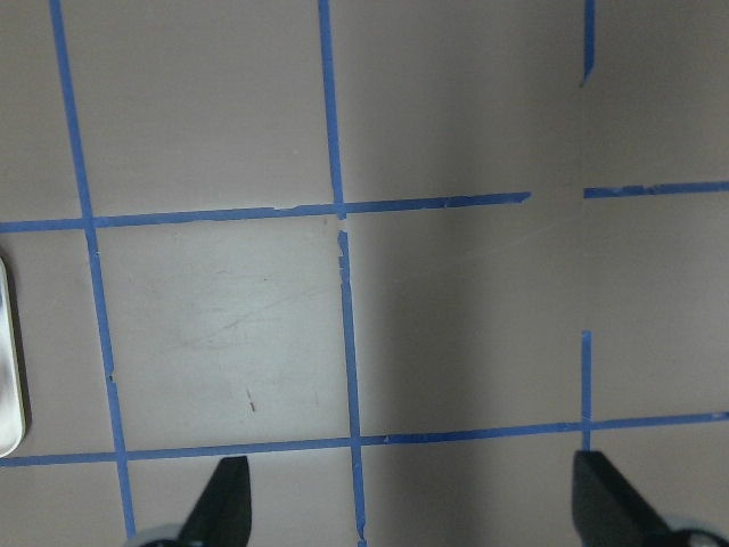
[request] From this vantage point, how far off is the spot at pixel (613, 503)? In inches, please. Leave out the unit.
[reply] 4.7
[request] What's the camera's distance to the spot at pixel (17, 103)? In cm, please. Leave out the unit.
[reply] 48.5
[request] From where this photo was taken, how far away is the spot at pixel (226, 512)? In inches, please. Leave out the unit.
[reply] 4.8
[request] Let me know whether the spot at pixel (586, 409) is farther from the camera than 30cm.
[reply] Yes
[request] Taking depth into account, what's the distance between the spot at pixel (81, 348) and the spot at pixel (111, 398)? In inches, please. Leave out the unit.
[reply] 2.3
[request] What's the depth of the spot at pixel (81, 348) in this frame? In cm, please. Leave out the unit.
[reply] 52.5
